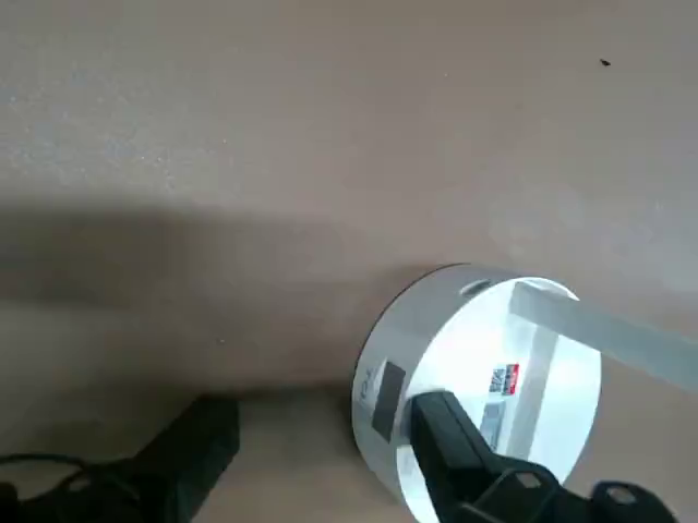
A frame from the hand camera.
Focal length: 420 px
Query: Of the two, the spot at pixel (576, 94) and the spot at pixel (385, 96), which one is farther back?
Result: the spot at pixel (576, 94)
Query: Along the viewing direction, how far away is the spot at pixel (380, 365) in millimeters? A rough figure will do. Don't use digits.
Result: one hundred sixty-nine millimetres
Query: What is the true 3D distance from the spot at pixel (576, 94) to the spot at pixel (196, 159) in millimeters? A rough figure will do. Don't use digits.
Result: one hundred ninety-six millimetres
